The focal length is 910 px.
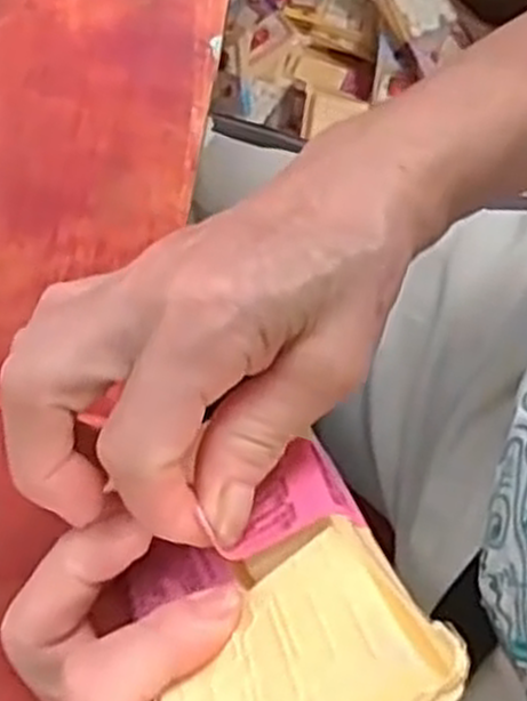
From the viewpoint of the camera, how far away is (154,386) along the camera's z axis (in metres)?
0.226

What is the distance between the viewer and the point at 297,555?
0.239 m

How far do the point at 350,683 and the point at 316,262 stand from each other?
99 millimetres

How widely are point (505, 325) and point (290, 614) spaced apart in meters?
0.312

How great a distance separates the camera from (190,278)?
0.230 meters

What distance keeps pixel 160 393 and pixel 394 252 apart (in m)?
0.076

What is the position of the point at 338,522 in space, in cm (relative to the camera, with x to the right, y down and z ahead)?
(1.8, 4.2, 23.9)

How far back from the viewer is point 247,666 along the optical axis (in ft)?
0.731

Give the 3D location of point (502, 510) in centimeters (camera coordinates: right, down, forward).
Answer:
(8.3, 5.5, 34.5)

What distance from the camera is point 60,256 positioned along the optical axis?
0.382 m

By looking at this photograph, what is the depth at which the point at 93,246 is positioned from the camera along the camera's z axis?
38.4cm

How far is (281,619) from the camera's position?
226mm

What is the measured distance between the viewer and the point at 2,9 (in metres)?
0.401

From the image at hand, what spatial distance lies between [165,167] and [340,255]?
0.172 meters

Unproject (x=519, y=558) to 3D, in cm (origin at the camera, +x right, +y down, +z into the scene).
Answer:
(8.4, 6.7, 32.8)

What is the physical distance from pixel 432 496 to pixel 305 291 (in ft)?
0.683

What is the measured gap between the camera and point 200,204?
58.2cm
